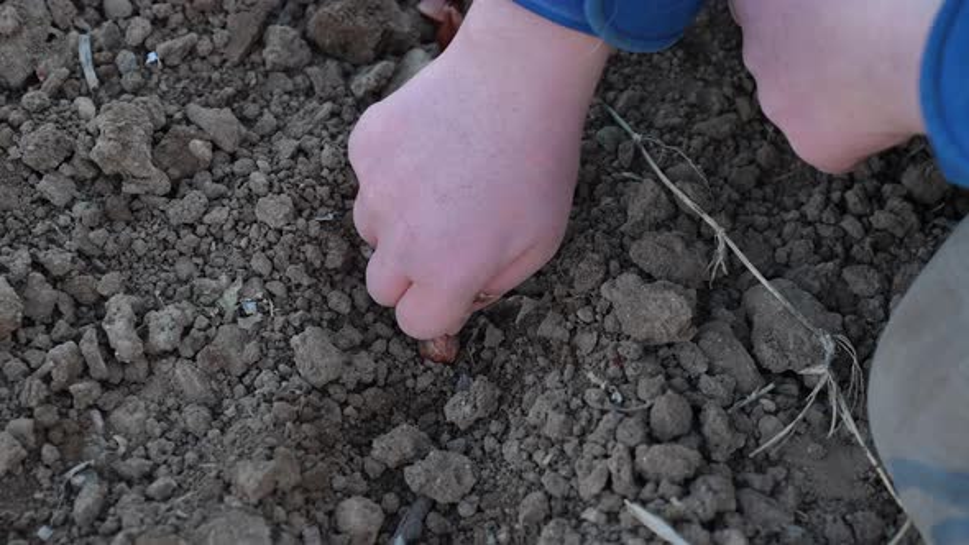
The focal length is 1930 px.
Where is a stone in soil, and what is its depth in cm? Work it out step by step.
Location: (787, 329)
Opposite edges: (754, 286), (815, 363)
Apparent size = sqrt((815 - 754)**2 + (363 - 286)**2) = 98 px
Physical size ~ 4.2 cm
Distance from the camera = focal length * physical size / apparent size = 1930 * 4.2 / 98 = 82.7 cm
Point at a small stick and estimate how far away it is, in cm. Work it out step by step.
Location: (823, 337)
Opposite edges: (606, 107), (899, 504)
Apparent size = sqrt((899 - 606)**2 + (504 - 107)**2) = 493 px
Physical size ~ 20.9 cm
Distance from the camera = focal length * physical size / apparent size = 1930 * 20.9 / 493 = 81.8 cm
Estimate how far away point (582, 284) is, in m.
0.841
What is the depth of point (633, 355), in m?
0.816
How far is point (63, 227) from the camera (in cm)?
85.6
